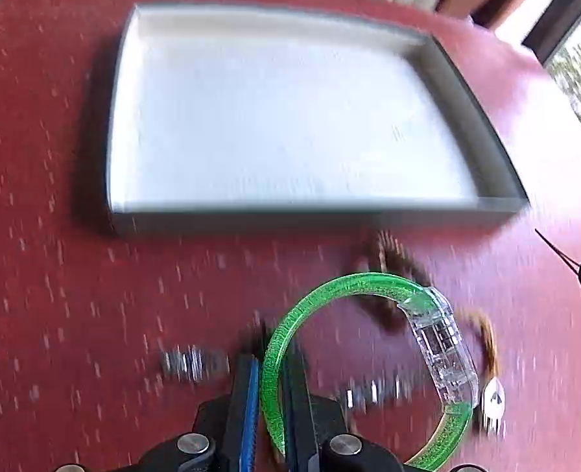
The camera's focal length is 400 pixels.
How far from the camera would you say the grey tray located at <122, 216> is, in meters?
0.186 meters
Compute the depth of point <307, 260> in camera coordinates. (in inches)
9.3 inches
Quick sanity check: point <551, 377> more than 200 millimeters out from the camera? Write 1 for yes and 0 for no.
1
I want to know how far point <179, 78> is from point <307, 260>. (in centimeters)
17.2 centimeters
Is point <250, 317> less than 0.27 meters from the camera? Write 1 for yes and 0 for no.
1
